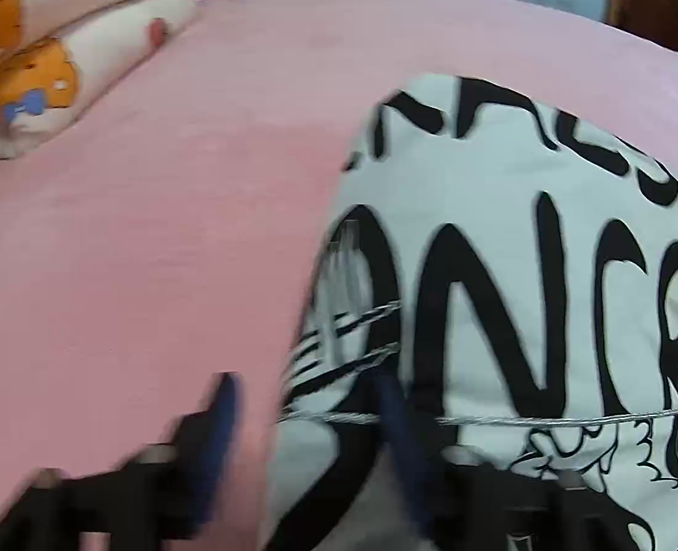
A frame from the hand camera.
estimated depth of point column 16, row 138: 0.415 meters
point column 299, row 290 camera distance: 0.263 meters
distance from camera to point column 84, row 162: 0.397 meters
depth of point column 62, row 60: 0.462 meters
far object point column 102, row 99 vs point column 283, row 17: point column 283, row 17
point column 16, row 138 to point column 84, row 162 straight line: 0.199 meters
